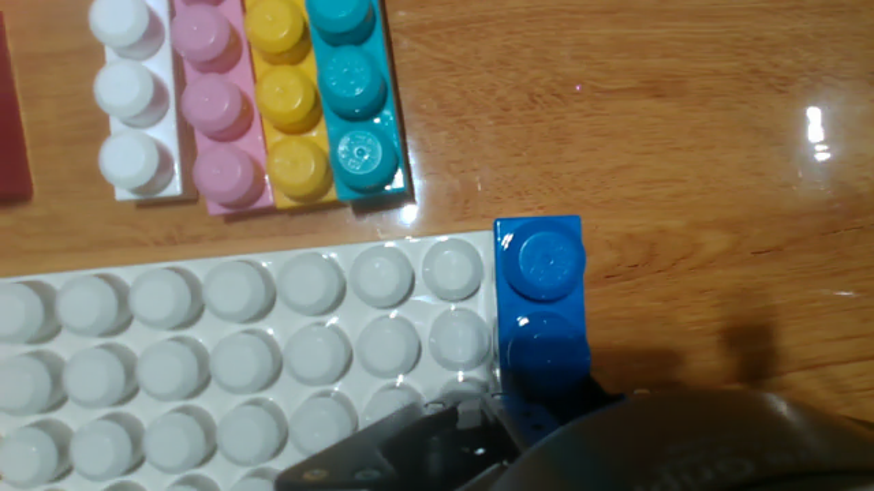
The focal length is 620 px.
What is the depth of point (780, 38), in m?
0.311
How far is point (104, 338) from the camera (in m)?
0.280
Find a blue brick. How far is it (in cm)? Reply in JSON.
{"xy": [353, 60], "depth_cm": 25.2}
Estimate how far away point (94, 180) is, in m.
0.307
